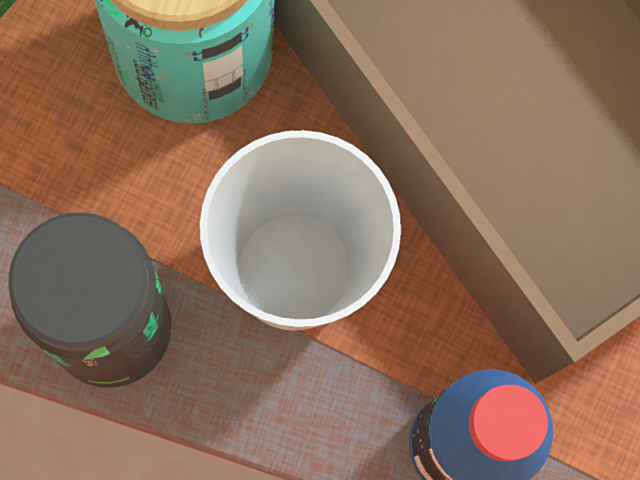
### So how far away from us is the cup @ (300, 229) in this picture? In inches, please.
Maybe 28.0 inches.

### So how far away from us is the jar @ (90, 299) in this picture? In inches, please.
Maybe 22.3 inches.

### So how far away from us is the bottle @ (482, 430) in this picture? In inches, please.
Maybe 22.0 inches.

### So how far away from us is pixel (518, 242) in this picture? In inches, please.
Maybe 28.2 inches.

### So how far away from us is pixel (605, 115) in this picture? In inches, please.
Maybe 28.9 inches.

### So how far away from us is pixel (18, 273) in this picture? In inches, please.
Maybe 22.3 inches.

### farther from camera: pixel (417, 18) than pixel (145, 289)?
yep

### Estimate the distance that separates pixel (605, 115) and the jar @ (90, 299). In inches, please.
Close to 12.2 inches.

